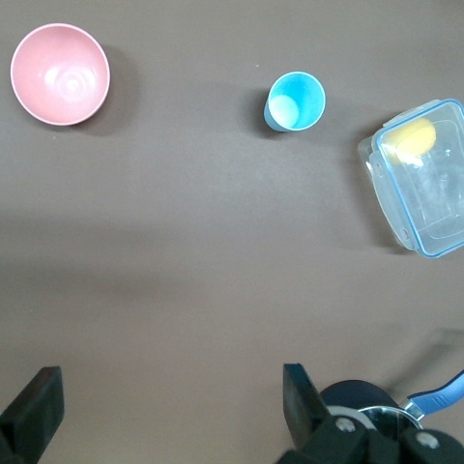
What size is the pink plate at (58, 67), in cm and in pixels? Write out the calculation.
True span ≈ 13.7 cm
Opposite edges: (60, 23), (60, 125)
Span in pixels = 125 − 23 = 102 px
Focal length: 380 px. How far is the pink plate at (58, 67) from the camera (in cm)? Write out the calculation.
Depth = focal length × true span ÷ span in pixels = 380 × 13.7 ÷ 102 = 51.0 cm
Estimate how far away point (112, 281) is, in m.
0.60
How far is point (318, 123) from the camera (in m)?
0.58
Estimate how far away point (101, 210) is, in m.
0.58
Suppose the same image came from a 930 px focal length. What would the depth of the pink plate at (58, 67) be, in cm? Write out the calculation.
Depth = focal length × true span ÷ span in pixels = 930 × 13.7 ÷ 102 = 124.9 cm
